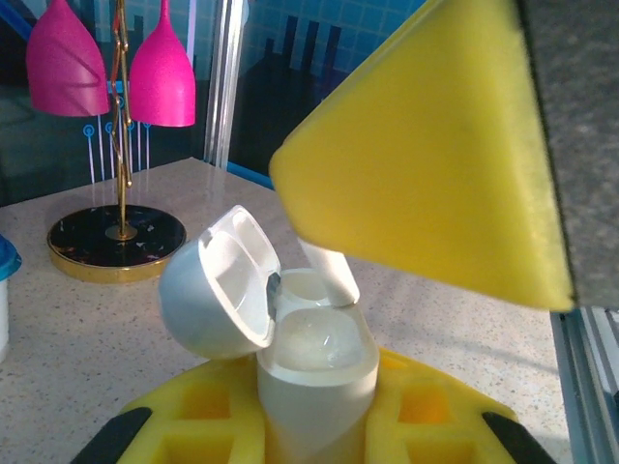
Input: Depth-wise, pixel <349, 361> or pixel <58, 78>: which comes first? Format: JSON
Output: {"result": "pixel <349, 361>"}
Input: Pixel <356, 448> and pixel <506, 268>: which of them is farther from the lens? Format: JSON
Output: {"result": "pixel <356, 448>"}
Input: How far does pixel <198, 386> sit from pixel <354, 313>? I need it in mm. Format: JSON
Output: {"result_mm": 31}
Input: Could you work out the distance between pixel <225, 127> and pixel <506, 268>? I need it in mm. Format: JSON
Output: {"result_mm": 804}
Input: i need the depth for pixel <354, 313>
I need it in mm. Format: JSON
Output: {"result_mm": 72}
